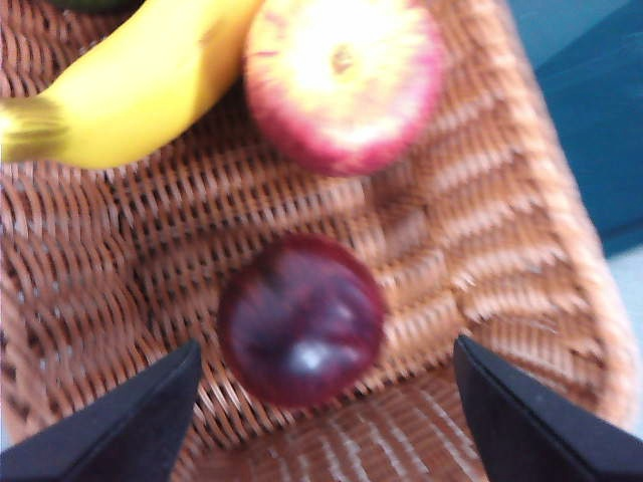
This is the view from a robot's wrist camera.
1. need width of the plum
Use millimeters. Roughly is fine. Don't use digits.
Fifty-five millimetres
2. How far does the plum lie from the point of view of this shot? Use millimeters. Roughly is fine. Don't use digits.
One hundred thirty-seven millimetres
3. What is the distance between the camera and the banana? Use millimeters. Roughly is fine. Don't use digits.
One hundred forty-six millimetres
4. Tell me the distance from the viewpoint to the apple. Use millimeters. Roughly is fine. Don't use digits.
One hundred forty-three millimetres
